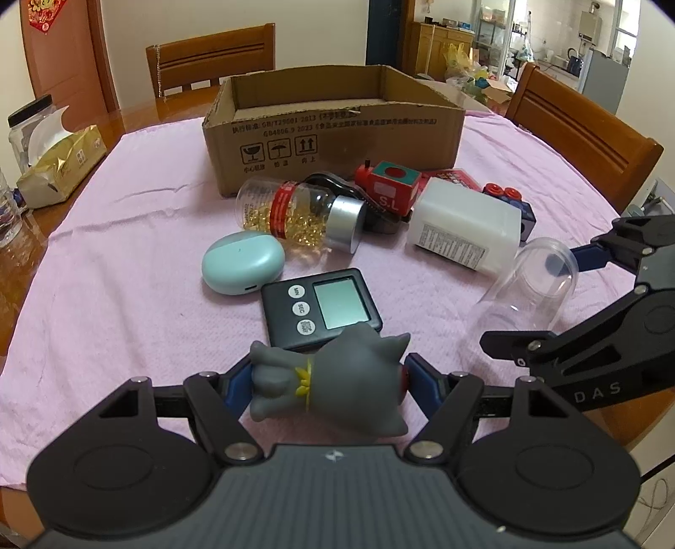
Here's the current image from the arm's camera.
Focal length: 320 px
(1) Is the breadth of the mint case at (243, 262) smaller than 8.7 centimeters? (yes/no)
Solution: Yes
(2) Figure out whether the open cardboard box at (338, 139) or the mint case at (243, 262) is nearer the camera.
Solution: mint case
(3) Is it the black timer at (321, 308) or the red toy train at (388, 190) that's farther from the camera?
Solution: red toy train
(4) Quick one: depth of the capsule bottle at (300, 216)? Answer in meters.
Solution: 0.213
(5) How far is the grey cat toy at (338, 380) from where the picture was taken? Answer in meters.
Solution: 0.126
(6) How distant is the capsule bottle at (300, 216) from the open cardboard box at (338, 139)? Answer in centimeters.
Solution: 10.1
